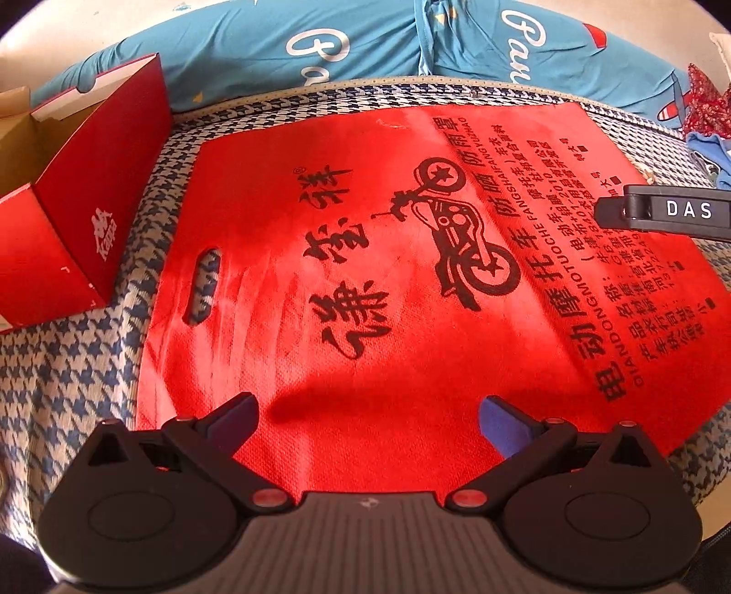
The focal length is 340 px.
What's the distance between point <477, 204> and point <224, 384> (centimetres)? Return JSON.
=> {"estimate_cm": 20.9}
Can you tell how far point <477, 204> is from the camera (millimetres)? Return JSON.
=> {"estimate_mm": 235}
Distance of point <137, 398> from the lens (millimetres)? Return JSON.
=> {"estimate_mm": 149}
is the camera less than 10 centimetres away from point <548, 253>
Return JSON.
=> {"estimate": false}
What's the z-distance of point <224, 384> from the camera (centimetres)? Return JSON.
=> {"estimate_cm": 16.0}
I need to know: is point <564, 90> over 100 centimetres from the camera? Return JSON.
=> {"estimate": false}
